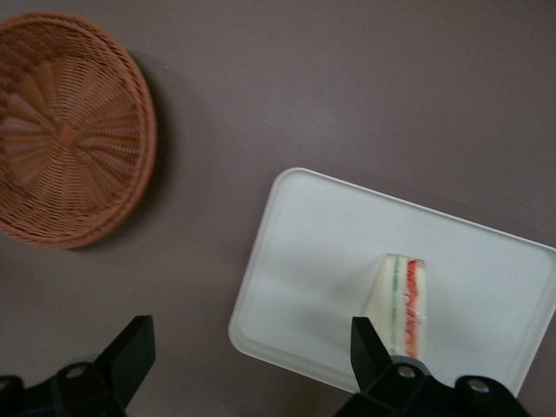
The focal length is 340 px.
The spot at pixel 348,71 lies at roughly 0.424 metres from the camera.
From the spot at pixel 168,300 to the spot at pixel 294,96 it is 0.329 metres.
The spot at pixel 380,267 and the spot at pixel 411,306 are 0.060 metres apart.
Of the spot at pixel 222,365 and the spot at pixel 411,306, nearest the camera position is the spot at pixel 411,306.
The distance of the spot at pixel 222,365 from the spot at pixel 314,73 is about 0.417 metres.
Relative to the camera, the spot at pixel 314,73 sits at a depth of 0.429 metres.
